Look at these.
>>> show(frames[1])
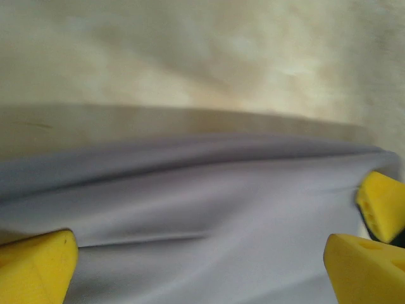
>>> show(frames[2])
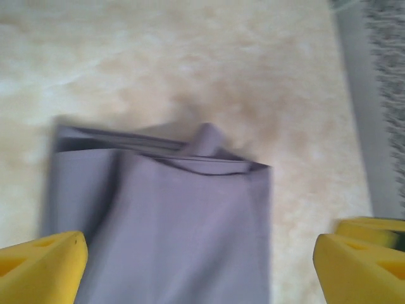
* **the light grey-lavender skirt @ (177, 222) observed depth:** 0.228 m
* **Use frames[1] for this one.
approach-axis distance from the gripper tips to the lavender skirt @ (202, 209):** 0.036 m
